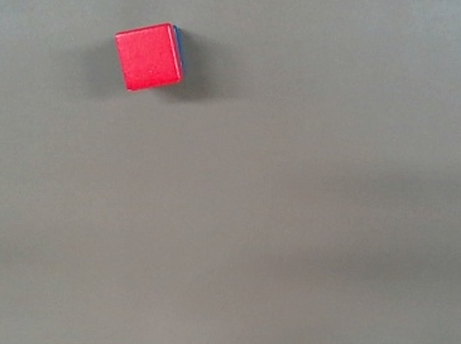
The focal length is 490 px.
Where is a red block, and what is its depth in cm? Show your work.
Pixel: (148, 49)
Edge pixels: (145, 27), (156, 86)
Span in pixels = √((156 - 145)² + (86 - 27)²) = 60 px
Physical span ≈ 5.0 cm
Depth = focal length × physical span / span in pixels = 490 × 5.0 / 60 = 40.8 cm
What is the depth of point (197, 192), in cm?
56.5
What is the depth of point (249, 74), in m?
0.519
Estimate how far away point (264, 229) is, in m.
0.582
